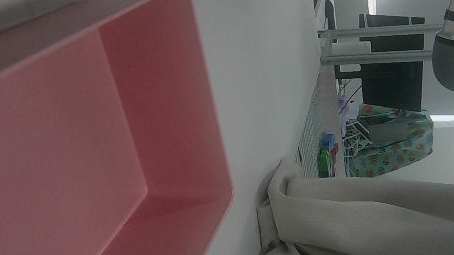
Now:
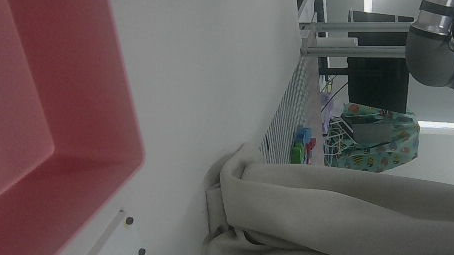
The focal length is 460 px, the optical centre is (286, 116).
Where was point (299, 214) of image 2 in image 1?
[351, 227]
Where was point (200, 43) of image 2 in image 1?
[244, 69]
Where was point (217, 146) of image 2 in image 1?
[262, 164]
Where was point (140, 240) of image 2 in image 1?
out of view
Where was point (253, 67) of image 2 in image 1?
[284, 84]
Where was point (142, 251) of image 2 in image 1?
out of view
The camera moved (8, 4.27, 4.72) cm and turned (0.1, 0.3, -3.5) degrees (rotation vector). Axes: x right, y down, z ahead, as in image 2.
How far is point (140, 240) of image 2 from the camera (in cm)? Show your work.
Match in image 1: out of view, so can't triangulate
Depth ≈ 67.7 cm
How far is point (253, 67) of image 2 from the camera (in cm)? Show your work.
Match in image 1: (284, 84)
Lens distortion: small
Without the rotation = (284, 84) rotated by (-0.1, -0.3, 3.5) degrees = (284, 85)
Parallax in x = 284 − 253 = 31 px
Pixels from centre = 284 − 286 = -2 px
Depth = (focal length × move right − pixels from centre × move ahead) ÷ parallax = (460 × 8 − (-2) × 4.72) ÷ 31 = (3680 − (-9.44)) ÷ 31 = 3689.44 ÷ 31 = 119.0 cm
